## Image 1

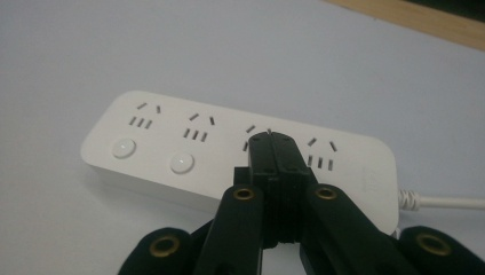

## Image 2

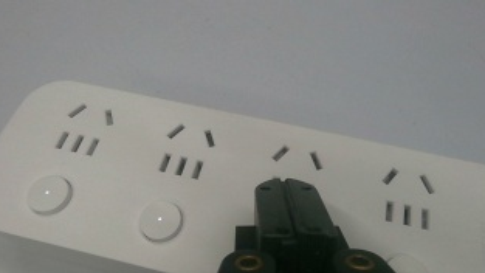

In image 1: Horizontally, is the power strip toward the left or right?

left

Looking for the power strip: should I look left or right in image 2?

left

